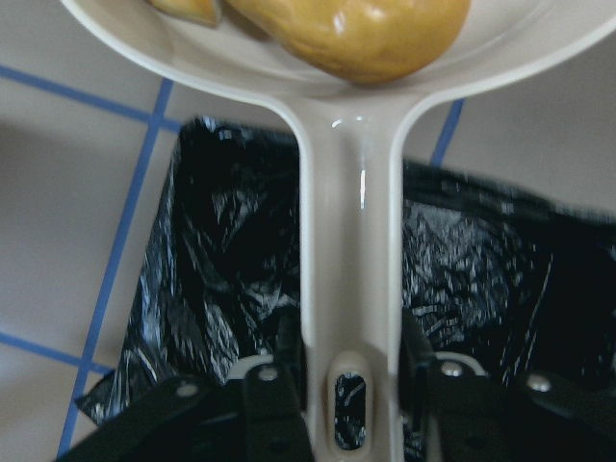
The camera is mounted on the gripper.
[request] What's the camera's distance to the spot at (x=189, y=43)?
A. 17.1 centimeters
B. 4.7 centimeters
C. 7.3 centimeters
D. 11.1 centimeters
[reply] A.
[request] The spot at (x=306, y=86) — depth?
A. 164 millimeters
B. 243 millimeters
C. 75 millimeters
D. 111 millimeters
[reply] A.
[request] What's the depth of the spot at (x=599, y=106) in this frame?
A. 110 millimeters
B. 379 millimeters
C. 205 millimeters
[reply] B.
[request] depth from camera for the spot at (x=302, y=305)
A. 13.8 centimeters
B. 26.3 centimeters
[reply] A.
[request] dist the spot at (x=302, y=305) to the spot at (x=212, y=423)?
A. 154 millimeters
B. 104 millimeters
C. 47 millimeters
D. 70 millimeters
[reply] C.
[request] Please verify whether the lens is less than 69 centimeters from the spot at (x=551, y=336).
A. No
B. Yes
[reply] B.
